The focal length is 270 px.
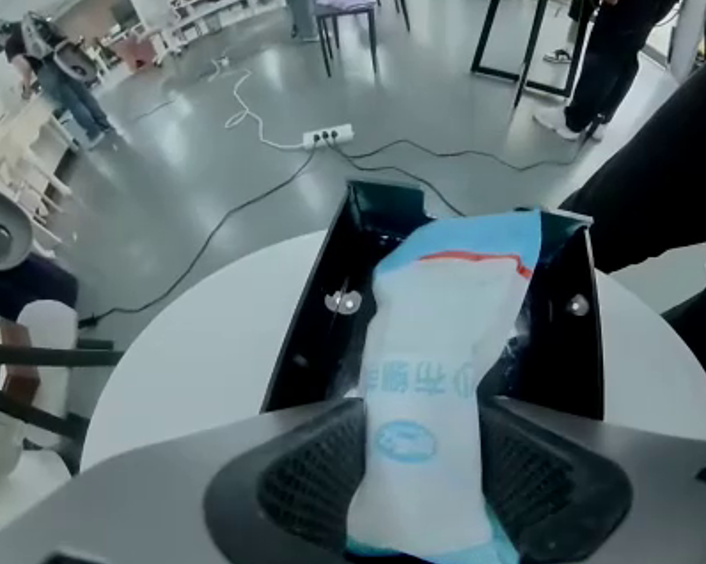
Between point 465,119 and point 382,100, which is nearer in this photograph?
point 465,119

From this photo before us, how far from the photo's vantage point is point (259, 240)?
1118 mm

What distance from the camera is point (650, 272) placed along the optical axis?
2.303ft

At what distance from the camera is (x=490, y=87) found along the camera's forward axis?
1307 millimetres

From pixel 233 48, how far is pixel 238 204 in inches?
104.81

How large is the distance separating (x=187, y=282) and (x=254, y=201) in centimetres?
45.7

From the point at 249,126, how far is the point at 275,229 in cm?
88.2

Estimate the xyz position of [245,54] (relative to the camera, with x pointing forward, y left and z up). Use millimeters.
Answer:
(2226, 1210, 2242)

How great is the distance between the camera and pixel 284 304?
0.197m

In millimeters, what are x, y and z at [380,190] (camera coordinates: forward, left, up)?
(148, -14, 52)

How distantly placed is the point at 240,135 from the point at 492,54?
1.832 metres

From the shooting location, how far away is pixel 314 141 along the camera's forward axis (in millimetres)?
1311

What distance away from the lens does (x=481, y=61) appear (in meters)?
1.374

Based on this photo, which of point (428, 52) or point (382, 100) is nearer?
point (382, 100)

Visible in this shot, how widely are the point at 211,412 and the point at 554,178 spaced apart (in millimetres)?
1377

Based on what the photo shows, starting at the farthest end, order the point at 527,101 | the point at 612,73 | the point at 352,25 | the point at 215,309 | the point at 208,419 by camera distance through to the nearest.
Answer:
the point at 352,25 → the point at 527,101 → the point at 612,73 → the point at 215,309 → the point at 208,419

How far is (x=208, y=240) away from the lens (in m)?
1.178

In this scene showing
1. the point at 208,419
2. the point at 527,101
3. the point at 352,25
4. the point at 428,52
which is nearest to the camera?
the point at 208,419

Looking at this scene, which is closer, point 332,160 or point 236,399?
point 236,399

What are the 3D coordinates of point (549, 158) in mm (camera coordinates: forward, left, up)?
(992, -917, 604)

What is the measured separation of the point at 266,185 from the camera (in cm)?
124.8

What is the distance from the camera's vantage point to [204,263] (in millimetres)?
1127

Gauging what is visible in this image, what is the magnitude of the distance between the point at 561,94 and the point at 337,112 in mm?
1387
